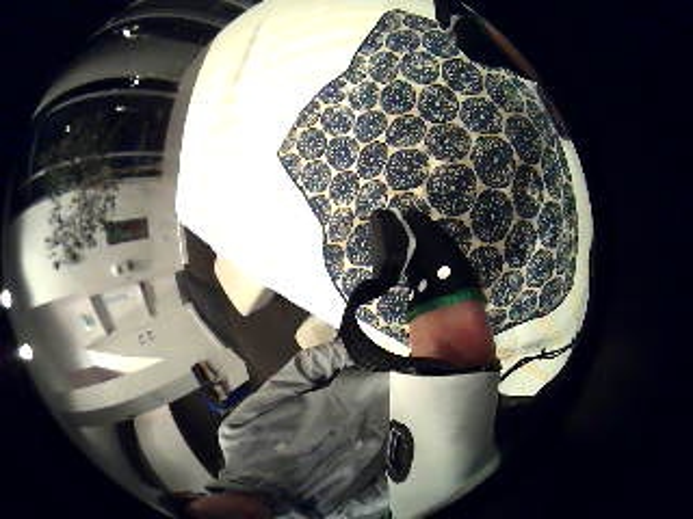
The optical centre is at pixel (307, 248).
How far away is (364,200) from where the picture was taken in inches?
6.43

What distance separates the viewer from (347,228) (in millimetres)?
181

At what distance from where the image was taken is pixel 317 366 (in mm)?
407

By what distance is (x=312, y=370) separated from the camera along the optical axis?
40.0 centimetres

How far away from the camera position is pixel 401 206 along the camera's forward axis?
0.137 metres

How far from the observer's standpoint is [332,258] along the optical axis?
7.81 inches

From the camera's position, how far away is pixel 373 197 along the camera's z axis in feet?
0.513

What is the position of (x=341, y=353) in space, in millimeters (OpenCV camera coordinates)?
(95, 299, 417)

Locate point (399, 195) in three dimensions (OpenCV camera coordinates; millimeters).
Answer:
(84, -48, 137)

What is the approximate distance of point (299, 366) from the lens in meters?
0.416

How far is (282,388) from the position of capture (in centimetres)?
35.5

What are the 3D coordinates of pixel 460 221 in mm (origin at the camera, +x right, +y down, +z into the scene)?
(122, -21, 103)
